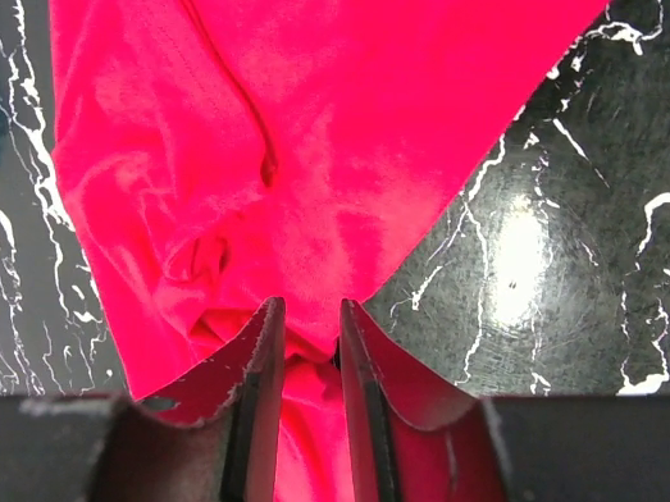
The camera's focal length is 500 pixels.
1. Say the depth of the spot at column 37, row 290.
I'd estimate 341 mm.
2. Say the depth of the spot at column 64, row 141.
I'd estimate 245 mm.
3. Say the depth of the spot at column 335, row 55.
I'd estimate 186 mm.
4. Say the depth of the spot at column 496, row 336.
I'd estimate 230 mm.
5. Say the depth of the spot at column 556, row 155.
I'd estimate 186 mm.
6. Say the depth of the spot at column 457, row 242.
I'd estimate 216 mm.
